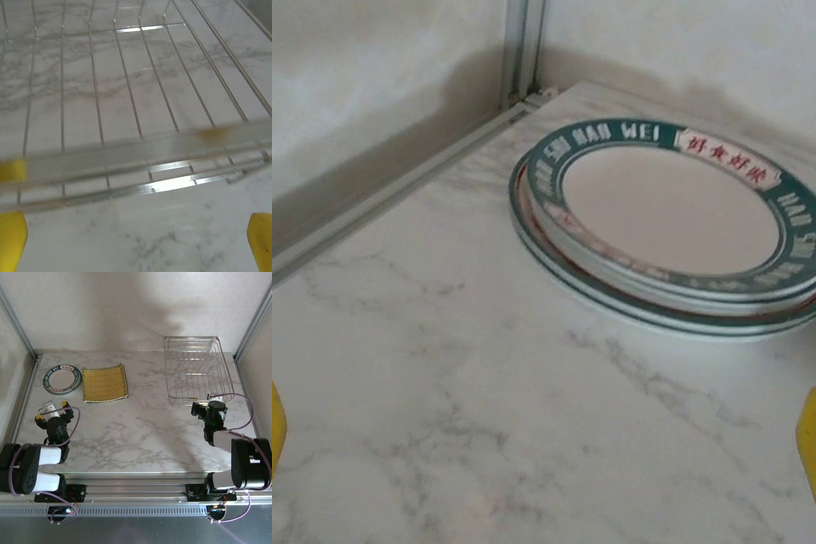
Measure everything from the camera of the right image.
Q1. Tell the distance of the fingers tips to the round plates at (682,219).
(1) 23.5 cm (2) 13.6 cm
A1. 1

